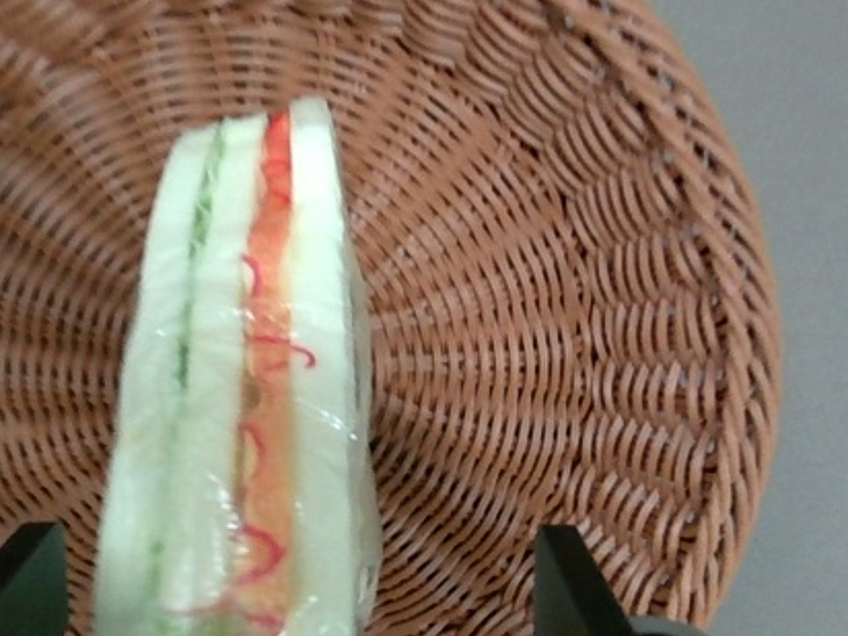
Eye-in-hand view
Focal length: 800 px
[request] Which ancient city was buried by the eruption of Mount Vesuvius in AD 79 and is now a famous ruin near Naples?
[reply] Pompeii
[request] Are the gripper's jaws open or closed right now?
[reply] The gripper is open, with its two dark jaws spread well apart.
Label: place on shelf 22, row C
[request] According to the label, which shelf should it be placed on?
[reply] Shelf 22
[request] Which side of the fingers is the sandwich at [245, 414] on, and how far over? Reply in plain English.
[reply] The lateral move that lines the hand up with the sandwich at [245, 414] is 1.2 cm to the left.
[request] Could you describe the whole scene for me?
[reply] A wrapped sandwich with white bread and green, orange and red layers sits in a round, brown woven basket. The basket rests on a plain grey surface. Two dark gripper jaws show at the bottom of the view.
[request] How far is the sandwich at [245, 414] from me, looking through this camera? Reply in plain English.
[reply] Measured from the camera, the sandwich at [245, 414] is 16.0 cm away.
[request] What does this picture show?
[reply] It shows a wrapped, layered sandwich in a brown woven basket, seen from above by a gripper's camera.
